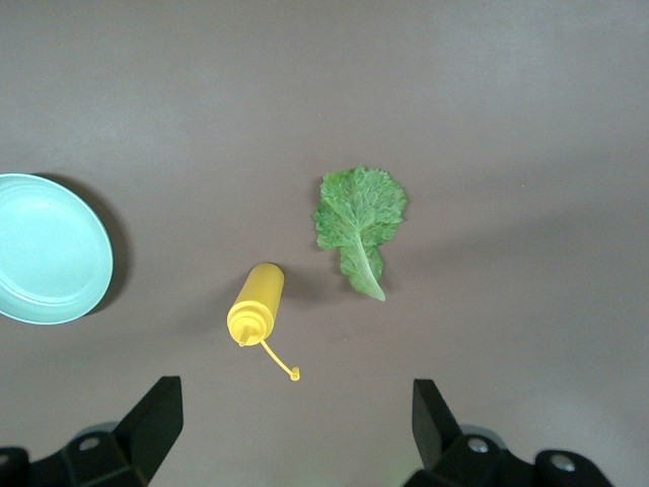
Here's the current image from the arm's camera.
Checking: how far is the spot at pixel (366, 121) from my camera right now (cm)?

approximately 48.3 cm

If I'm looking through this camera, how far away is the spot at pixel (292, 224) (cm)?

approximately 51.7 cm

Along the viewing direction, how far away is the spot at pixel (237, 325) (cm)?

approximately 38.7 cm

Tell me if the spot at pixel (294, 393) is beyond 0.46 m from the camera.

yes

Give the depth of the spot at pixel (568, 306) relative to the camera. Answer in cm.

approximately 55.5 cm

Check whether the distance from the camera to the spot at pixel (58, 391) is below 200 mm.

no

